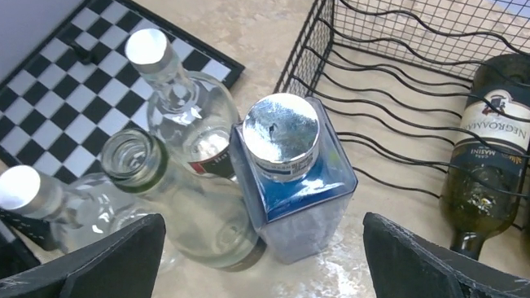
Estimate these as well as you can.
How wide is the silver cap at 280,128, so I know how far to open the claw in centimeters?

about 3.2 cm

Please tell me whether the blue bottle at 297,181 or the silver cap at 280,128 is farther from the camera.

the blue bottle

